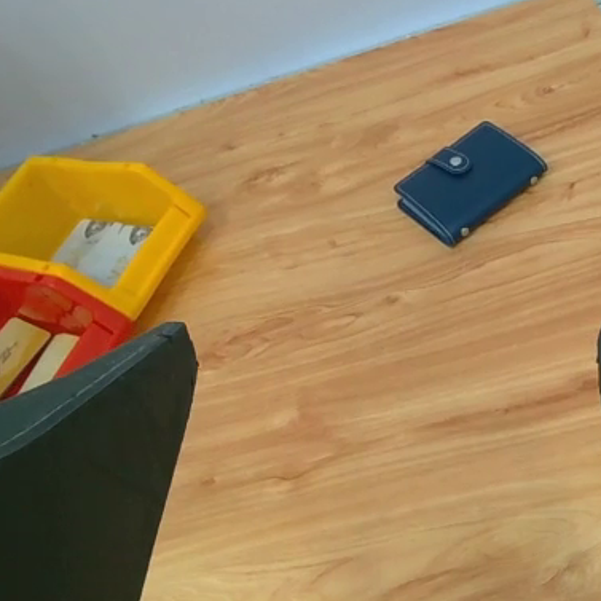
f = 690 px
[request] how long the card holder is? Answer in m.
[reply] about 0.111 m
